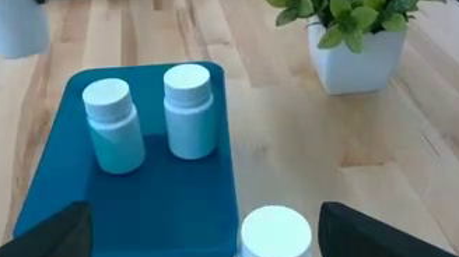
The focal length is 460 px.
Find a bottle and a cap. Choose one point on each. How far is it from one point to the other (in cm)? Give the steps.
Bottle: at (114, 123), depth ≈ 34.1 cm
Cap: at (185, 80), depth ≈ 34.2 cm
Gap across the image ≈ 6.3 cm
Depth gap = 34.2 − 34.1 = 0.1 cm
Distance = √(gap across the image² + depth gap²) = √(6.3² + 0.1²) = 6.3 cm
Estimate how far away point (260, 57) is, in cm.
49.1
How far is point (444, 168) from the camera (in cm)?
34.7
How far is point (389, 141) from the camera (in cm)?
37.4
